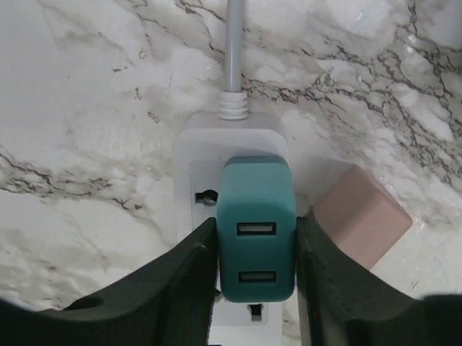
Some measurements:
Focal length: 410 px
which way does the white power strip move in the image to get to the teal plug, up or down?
up
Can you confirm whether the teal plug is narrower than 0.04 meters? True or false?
True.
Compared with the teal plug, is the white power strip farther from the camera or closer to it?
farther
